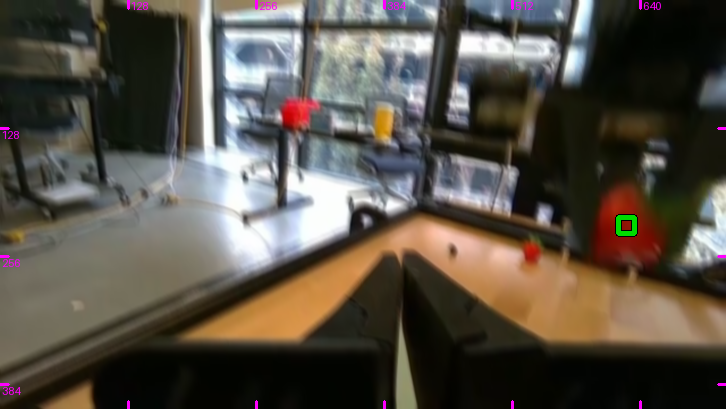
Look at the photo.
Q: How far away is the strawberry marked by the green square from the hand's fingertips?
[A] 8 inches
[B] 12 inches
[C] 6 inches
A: [C]
